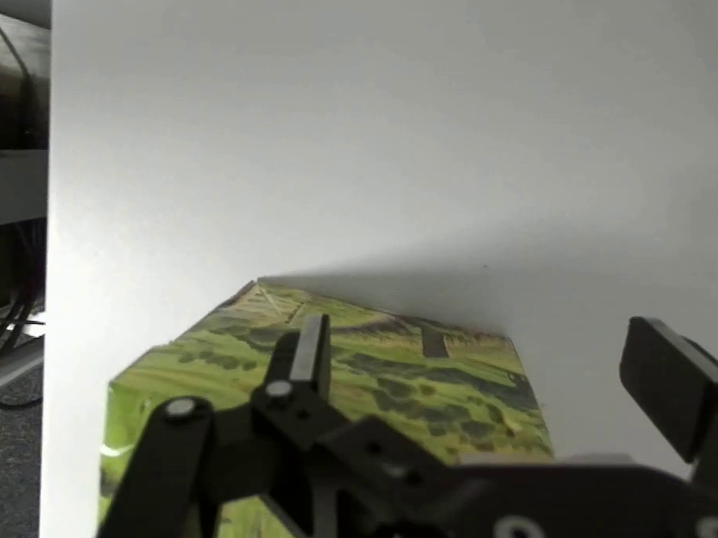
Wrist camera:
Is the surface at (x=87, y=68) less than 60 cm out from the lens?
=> Yep.
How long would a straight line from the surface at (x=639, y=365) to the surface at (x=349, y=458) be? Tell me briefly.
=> As the crow flies, the surface at (x=639, y=365) to the surface at (x=349, y=458) is 10.0 cm.
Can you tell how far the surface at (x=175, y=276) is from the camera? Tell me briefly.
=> The surface at (x=175, y=276) is at a depth of 28.9 cm.
